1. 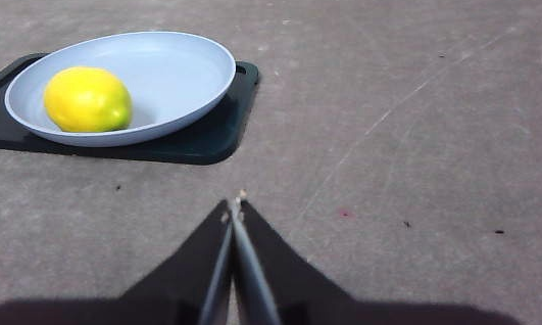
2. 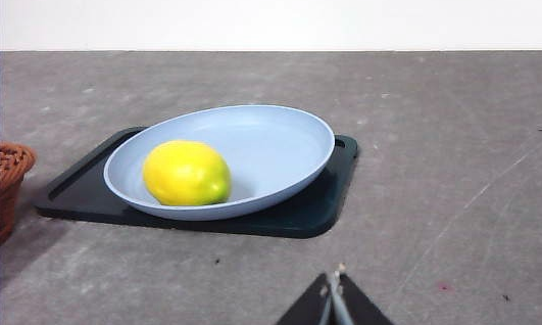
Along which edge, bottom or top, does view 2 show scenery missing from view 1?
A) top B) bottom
A) top
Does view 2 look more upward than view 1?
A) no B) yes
B) yes
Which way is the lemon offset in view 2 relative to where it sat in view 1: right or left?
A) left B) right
B) right
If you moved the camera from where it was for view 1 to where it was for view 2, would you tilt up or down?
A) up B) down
A) up
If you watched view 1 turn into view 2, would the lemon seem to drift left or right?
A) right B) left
A) right
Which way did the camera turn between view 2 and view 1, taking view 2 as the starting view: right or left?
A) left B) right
B) right
